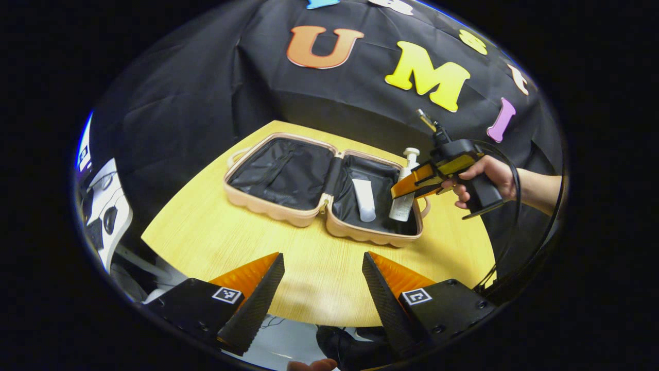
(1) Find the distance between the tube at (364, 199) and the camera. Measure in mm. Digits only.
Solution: 394
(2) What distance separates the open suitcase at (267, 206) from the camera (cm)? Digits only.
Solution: 27.9
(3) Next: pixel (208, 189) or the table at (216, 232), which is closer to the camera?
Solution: table at (216, 232)
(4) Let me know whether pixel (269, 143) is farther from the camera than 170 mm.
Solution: Yes
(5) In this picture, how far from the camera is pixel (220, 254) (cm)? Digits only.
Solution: 22.2
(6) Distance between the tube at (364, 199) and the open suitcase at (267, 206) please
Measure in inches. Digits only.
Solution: 9.0
